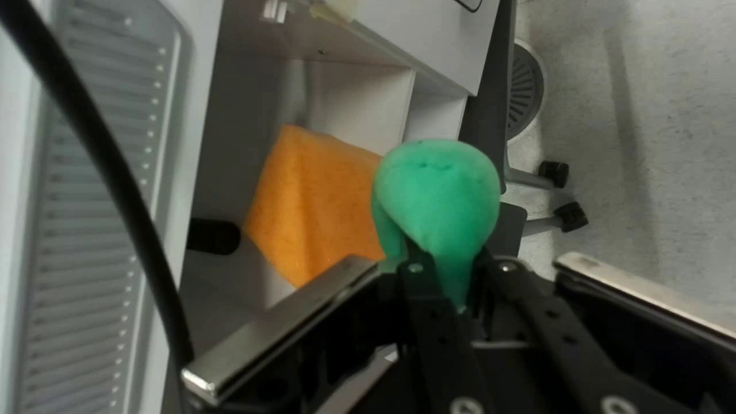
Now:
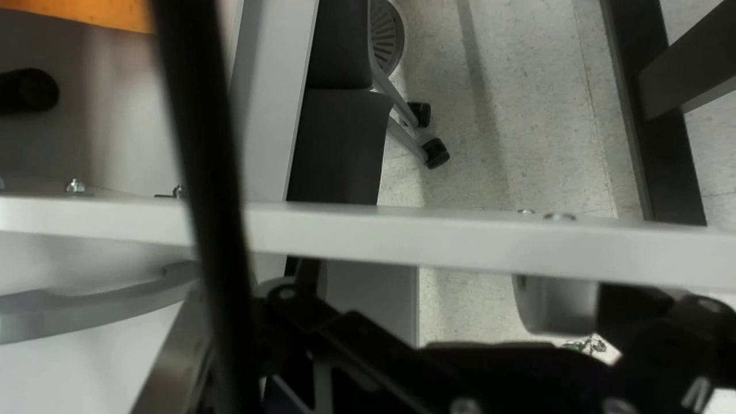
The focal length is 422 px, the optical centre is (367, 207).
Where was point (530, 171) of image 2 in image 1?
[688, 247]
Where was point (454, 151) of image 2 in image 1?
[594, 215]
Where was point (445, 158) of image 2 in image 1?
[583, 223]
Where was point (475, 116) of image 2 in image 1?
[622, 179]
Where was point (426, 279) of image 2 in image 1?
hidden
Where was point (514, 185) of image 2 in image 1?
[666, 260]
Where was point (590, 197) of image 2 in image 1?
out of view
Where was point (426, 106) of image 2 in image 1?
[564, 166]
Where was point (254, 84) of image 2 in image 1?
hidden
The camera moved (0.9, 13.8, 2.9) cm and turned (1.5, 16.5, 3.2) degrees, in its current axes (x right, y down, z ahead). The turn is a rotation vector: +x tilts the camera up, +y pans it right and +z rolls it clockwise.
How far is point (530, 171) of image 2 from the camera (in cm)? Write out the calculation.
Same point in image 1: (688, 247)
Lens distortion: small
Without the rotation = (688, 247) rotated by (-1.5, -16.5, -3.2) degrees = (529, 239)
Disparity in y = 239 - 171 = 68 px
Pixels from centre = 239 - 207 = 32 px
Depth = (focal length * move down - pixels from centre * move ahead) / disparity = (422 * 13.8 - 32 * 2.9) / 68 = (5823.6 - 92.8) / 68 = 5730.8 / 68 = 84.3 cm
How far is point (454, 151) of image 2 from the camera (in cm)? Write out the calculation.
Same point in image 1: (594, 215)
Lens distortion: small
Without the rotation = (594, 215) rotated by (-1.5, -16.5, -3.2) degrees = (455, 217)
Disparity in y = 217 - 151 = 66 px
Pixels from centre = 217 - 207 = 10 px
Depth = (focal length * move down - pixels from centre * move ahead) / disparity = (422 * 13.8 - 10 * 2.9) / 66 = (5823.6 - 29) / 66 = 5794.6 / 66 = 87.8 cm
